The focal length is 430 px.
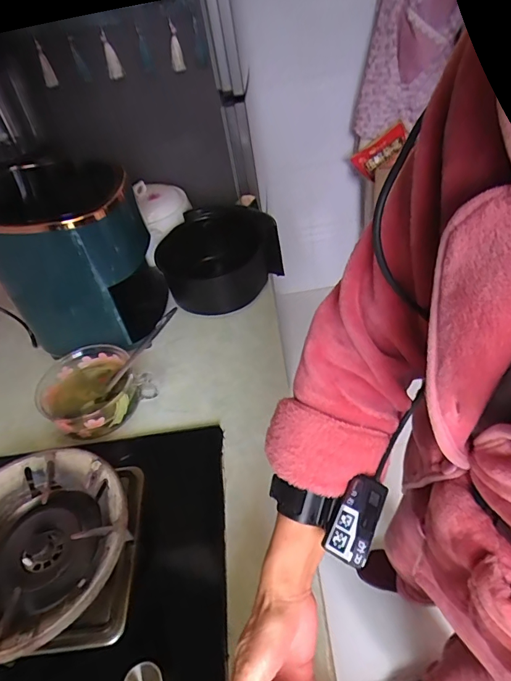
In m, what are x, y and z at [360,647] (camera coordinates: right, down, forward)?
(0.247, 0.726, 1.022)

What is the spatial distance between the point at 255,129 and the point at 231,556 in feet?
3.989

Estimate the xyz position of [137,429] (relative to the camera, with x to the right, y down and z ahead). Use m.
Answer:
(-0.180, 0.135, 0.659)

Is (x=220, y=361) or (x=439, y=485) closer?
(x=439, y=485)

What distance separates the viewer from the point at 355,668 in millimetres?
1002

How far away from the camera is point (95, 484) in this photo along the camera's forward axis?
0.553 meters

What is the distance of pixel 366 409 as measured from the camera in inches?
14.66

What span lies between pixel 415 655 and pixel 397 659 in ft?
0.145

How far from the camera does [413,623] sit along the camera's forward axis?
1.046 m

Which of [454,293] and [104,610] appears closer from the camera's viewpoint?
[454,293]

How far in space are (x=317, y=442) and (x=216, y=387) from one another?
0.364 metres

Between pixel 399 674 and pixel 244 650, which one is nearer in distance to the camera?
pixel 244 650

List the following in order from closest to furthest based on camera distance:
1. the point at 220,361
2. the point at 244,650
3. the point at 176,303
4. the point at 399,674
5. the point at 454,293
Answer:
the point at 454,293, the point at 244,650, the point at 220,361, the point at 176,303, the point at 399,674

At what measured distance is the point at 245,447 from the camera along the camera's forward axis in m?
0.616

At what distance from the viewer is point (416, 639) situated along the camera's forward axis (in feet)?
3.383

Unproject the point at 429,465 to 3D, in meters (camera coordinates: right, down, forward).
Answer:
(0.167, 0.120, 0.415)

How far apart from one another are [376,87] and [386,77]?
3.8 centimetres

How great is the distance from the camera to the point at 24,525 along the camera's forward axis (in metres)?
0.542

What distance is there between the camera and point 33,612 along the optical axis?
492 mm

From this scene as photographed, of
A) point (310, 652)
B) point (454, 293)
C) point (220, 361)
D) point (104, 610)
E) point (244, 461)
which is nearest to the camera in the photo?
point (454, 293)

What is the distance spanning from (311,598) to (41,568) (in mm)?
339

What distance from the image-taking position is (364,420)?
37.6cm

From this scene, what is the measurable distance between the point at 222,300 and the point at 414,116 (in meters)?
1.070
